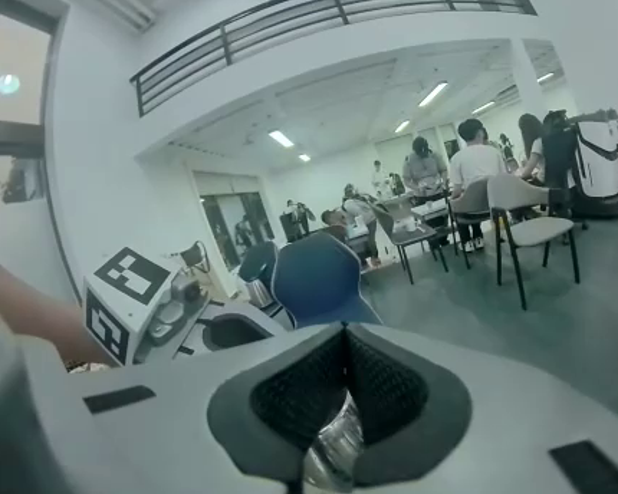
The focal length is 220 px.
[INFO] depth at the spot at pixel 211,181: 4.70 metres.
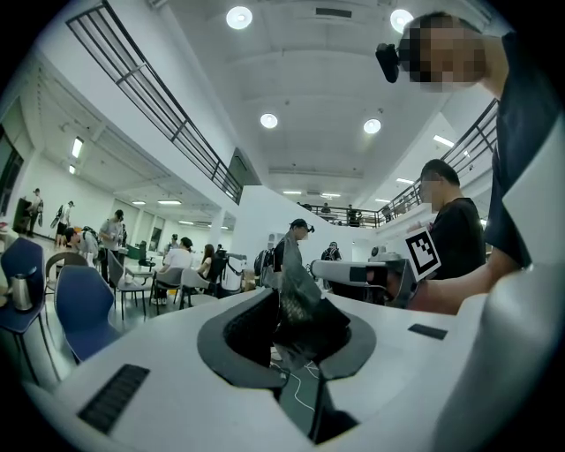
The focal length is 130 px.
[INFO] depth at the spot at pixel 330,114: 3.85 metres.
